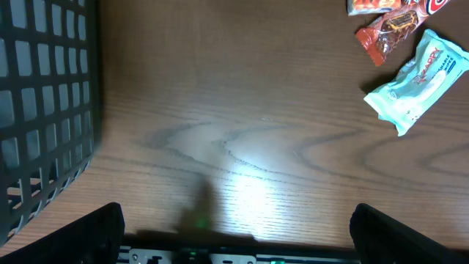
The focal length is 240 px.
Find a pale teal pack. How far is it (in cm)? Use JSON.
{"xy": [403, 99], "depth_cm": 29.1}
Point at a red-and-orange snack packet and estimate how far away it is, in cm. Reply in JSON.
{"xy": [379, 37], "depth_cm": 29.5}
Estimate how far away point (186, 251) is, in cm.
37.5
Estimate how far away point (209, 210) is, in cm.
38.1
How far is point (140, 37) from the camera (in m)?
0.318
